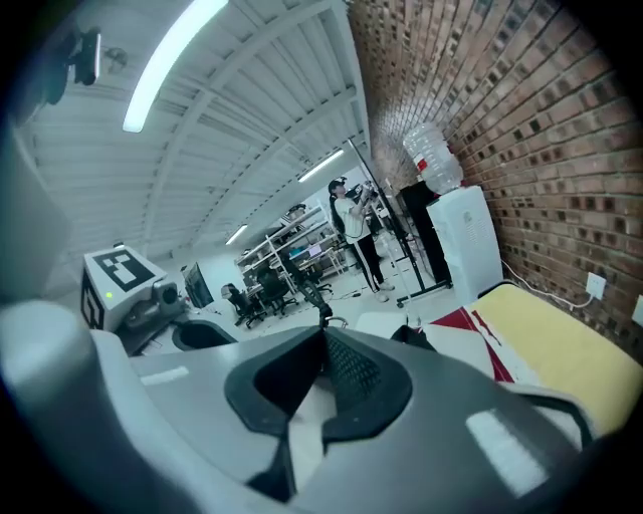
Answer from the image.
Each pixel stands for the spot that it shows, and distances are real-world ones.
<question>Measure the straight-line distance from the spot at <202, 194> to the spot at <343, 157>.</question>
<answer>344.9 centimeters</answer>
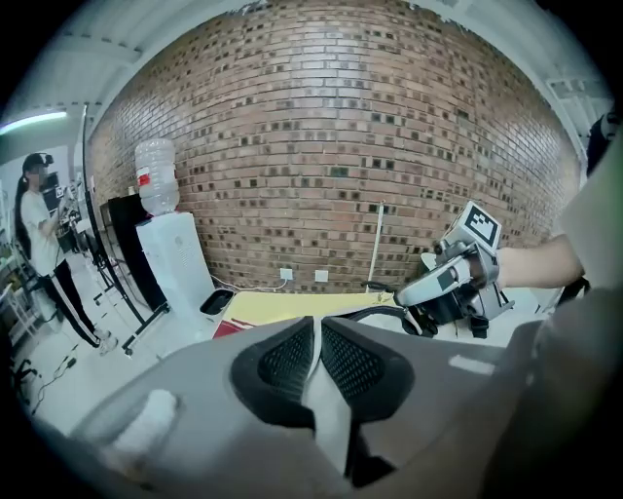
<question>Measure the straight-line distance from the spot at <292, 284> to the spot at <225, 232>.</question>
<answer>60.9 centimeters</answer>
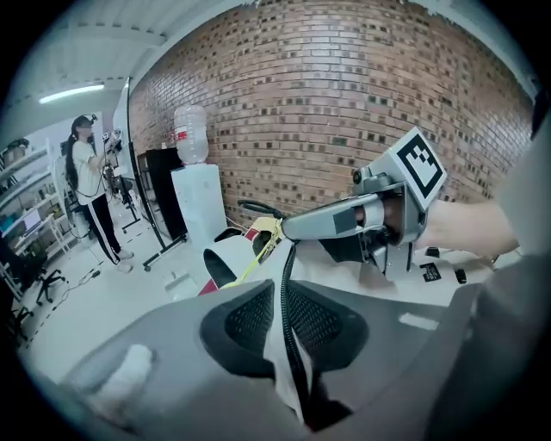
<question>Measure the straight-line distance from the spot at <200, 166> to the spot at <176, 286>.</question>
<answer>98.8 centimeters</answer>
